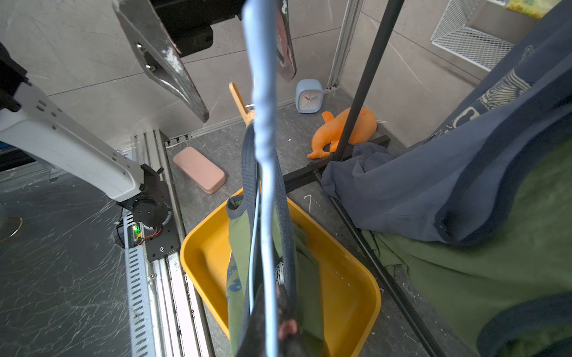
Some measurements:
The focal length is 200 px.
[INFO] pixel (375, 67) depth (from camera) (inches): 14.5
[INFO] which farther pixel (38, 249) vs pixel (325, 77): pixel (325, 77)
[INFO] pixel (151, 60) distance from viewpoint (inches): 5.6
[INFO] deeper object, pixel (355, 118) vs pixel (371, 287): pixel (355, 118)
[INFO] pixel (404, 28) z-depth (inches): 22.3
[INFO] range pixel (151, 60) to pixel (355, 118) (inches): 16.5
